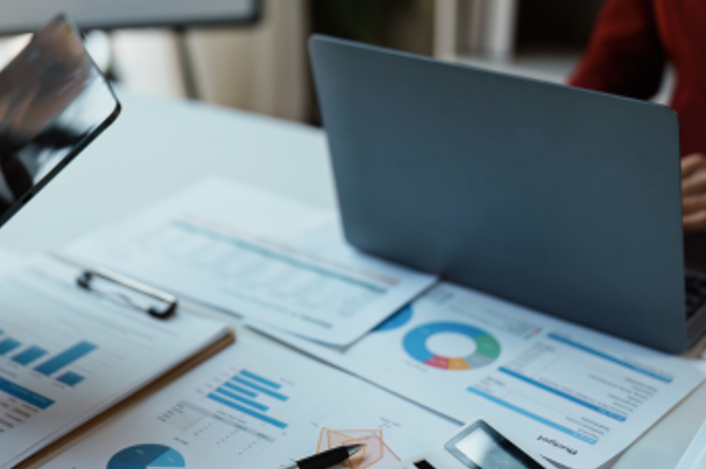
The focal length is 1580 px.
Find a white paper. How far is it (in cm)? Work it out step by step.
Pixel: (522, 374)
Opposite edges: (281, 337), (675, 403)
Span in pixels = √((675 - 281)² + (403 - 337)²) = 399 px
Actual span ≈ 28.0 cm
Distance from the camera = focal length × actual span / span in pixels = 1580 × 28.0 / 399 = 110.9 cm
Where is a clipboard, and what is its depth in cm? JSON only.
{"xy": [42, 453], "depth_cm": 103.3}
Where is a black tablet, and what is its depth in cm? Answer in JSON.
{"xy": [13, 144], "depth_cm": 116.3}
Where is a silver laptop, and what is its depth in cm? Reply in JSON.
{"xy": [526, 194], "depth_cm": 111.7}
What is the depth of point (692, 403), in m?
1.07
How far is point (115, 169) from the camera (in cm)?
148.8
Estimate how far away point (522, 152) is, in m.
1.10
